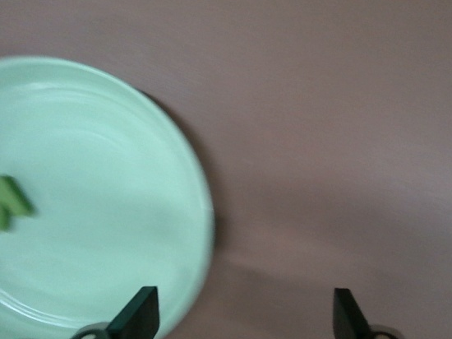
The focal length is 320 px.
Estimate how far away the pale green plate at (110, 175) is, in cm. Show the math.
True span ≈ 16.6 cm
Opposite edges: (106, 73), (106, 321)
Span in pixels = 321 − 73 = 248 px
Depth = focal length × true span ÷ span in pixels = 320 × 16.6 ÷ 248 = 21.4 cm
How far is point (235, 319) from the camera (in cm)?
23.7
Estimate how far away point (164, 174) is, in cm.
21.1
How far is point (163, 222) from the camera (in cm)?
21.8
